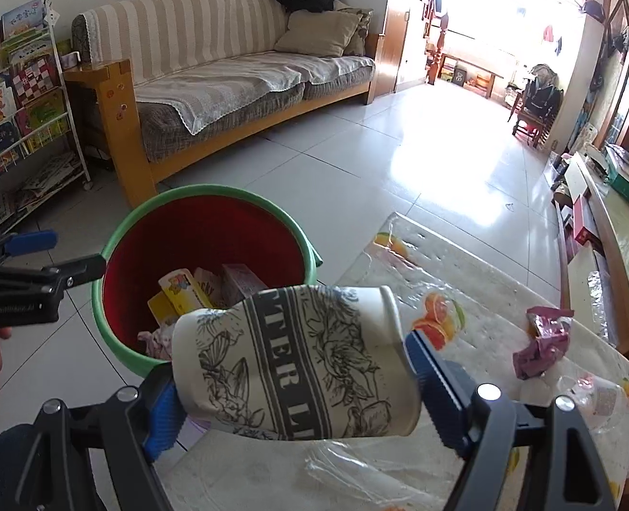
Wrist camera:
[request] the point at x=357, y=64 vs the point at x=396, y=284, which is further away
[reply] the point at x=357, y=64
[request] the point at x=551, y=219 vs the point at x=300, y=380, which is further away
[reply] the point at x=551, y=219
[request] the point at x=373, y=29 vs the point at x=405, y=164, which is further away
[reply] the point at x=373, y=29
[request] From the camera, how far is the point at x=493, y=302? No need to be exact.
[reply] 0.3m
